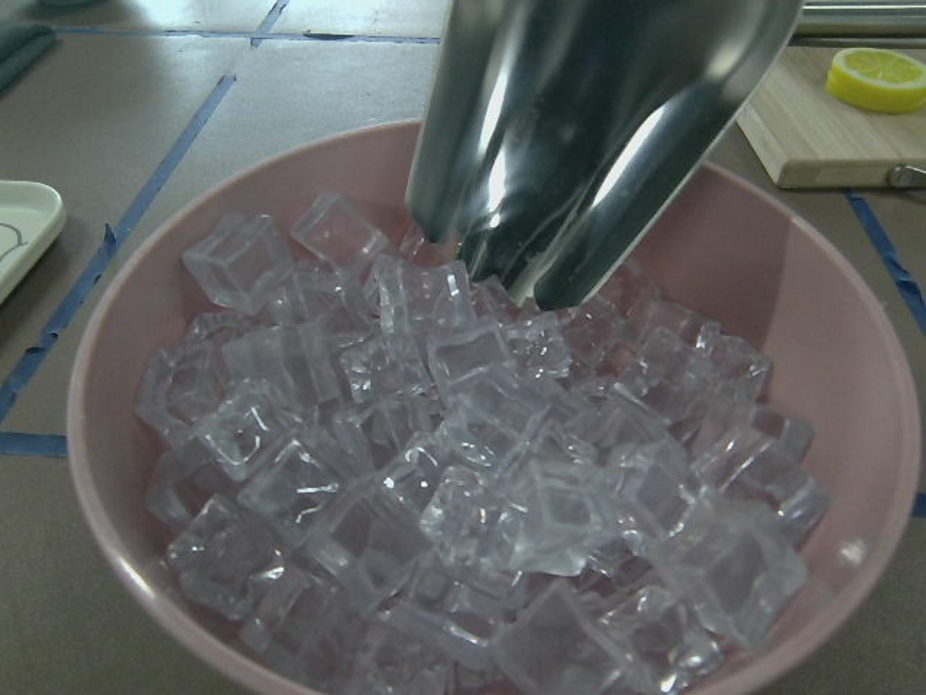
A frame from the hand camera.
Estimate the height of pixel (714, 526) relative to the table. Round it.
Its height is 7 centimetres.
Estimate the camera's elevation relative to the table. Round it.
It's 21 centimetres up.
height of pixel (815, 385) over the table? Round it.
It's 7 centimetres up.
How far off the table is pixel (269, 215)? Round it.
It's 8 centimetres up.
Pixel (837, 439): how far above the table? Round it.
Its height is 7 centimetres.
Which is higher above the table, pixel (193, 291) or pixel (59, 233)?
Pixel (193, 291) is higher.
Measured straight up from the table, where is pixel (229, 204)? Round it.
It's 9 centimetres up.
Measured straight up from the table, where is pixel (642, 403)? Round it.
It's 5 centimetres up.
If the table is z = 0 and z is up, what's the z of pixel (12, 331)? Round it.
It's 0 centimetres up.
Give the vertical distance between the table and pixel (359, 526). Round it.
Its height is 6 centimetres.
